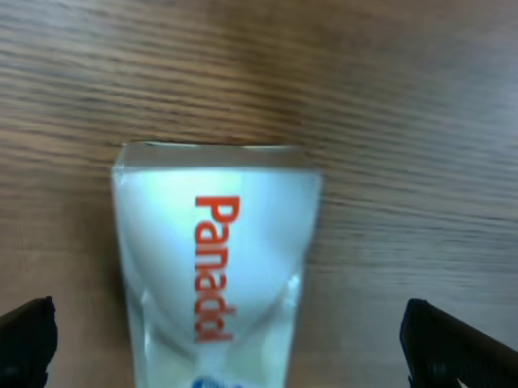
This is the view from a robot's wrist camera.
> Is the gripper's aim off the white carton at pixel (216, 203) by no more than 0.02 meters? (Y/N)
N
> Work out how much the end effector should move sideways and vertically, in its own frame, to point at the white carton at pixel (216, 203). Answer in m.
left by 0.003 / up by 0.031
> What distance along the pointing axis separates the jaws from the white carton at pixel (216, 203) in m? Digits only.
0.005
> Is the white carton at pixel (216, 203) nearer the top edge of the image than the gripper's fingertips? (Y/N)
Y
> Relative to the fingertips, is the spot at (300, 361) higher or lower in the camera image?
lower
